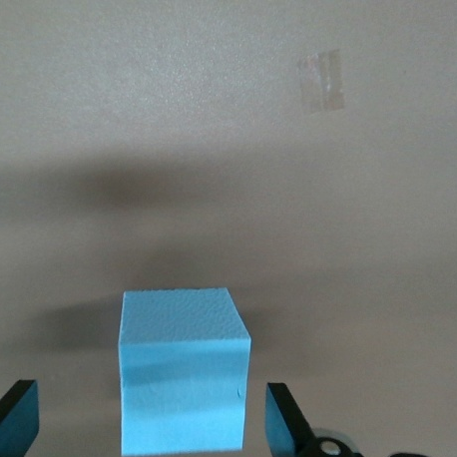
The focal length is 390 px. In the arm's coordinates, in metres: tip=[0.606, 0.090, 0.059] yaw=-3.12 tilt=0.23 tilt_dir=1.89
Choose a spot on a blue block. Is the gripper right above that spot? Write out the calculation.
Blue block: pixel (185, 338)
Going straight down, the gripper lands at: (153, 369)
Error right in the picture ≈ 0.015 m
Error up in the picture ≈ 0.013 m
Picture right, in the arm's axes = (cos(yaw), sin(yaw)) = (cos(-3.12), sin(-3.12)) = (-1.000, -0.022)
Picture up, in the arm's axes = (-sin(yaw), cos(yaw)) = (0.022, -1.000)
Move = error right · picture right + error up · picture up = 0.015 · (-1.000, -0.022) + 0.013 · (0.022, -1.000) = (-0.015, -0.013) m
New position = tip + move = (0.606, 0.090) + (-0.015, -0.013) = (0.591, 0.077) m
Distance to move = √((-0.015)² + (-0.013)²) = 0.01985 m
Lined up (within 0.02 m)? 0.01985 < 0.02, so yes
